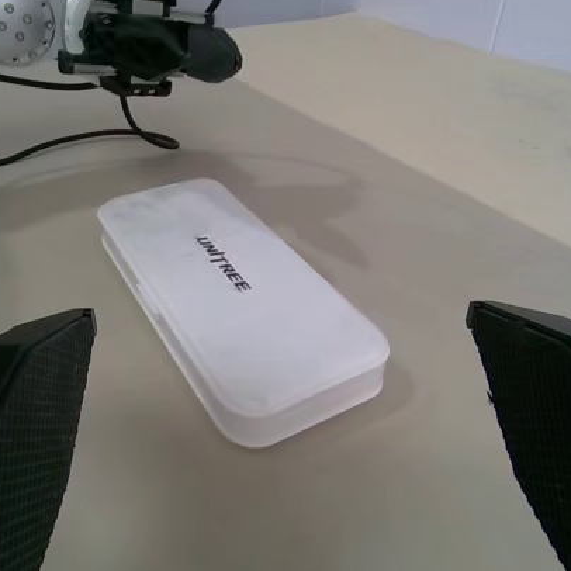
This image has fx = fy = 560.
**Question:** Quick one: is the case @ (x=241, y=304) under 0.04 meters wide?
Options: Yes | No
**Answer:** No

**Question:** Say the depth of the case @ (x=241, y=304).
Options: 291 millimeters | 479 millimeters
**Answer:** 291 millimeters

